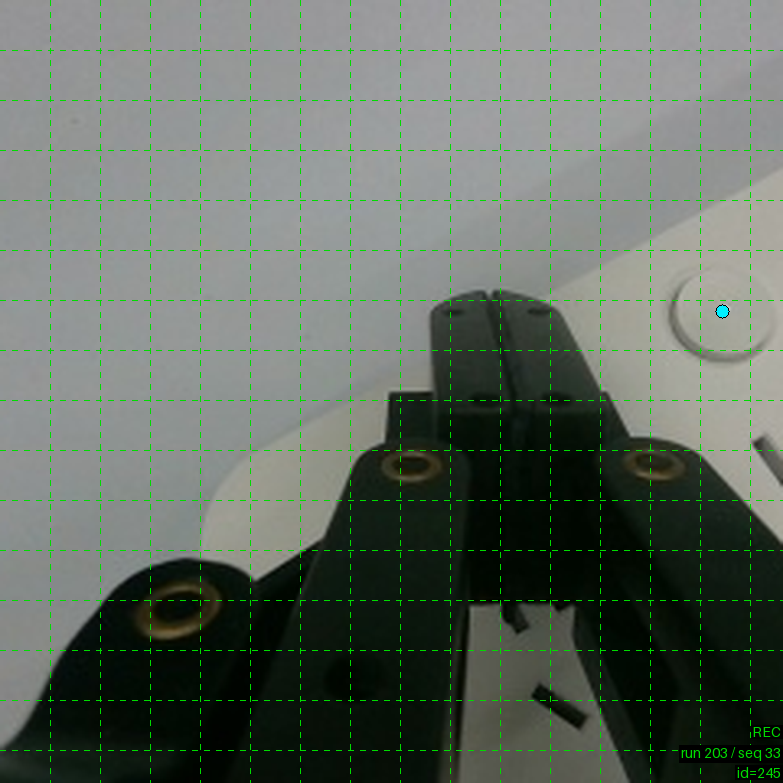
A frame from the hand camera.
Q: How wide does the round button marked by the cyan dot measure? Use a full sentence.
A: The true width of the round button marked by the cyan dot is 1.5 centimeters.
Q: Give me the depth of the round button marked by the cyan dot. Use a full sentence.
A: Relative to the camera, the round button marked by the cyan dot sits at a depth of 10.7 centimeters.
